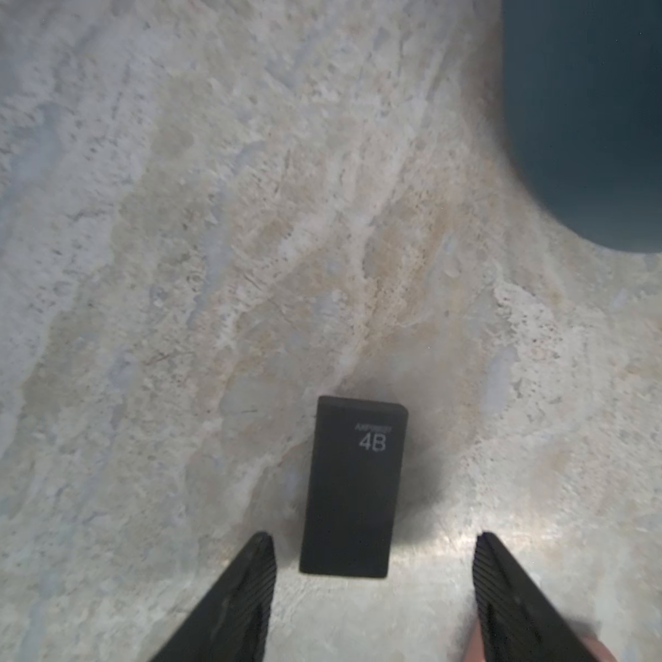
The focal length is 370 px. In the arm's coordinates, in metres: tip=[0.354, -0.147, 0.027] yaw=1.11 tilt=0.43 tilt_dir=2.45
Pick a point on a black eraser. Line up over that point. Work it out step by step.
Black eraser: at (352, 487)
Where the gripper would land: (375, 533)
Offset right in the picture ≈ -0.006 m
Offset up in the picture ≈ 0.012 m
Picture right, in the arm's axes = (cos(yaw), sin(yaw)) = (cos(1.11), sin(1.11)) = (0.445, 0.896)
Picture up, in the arm's axes = (-sin(yaw), cos(yaw)) = (-0.896, 0.445)
Move = offset right × picture right + offset up × picture up = -0.006 × (0.445, 0.896) + 0.012 × (-0.896, 0.445) = (-0.013, 0.000) m
New position = tip + move = (0.354, -0.147) + (-0.013, 0.000) = (0.341, -0.147) m
Distance to move = √((-0.013)² + 0.000²) = 0.013 m
Lined up already (within 0.02 m)? 0.013 < 0.02, so yes
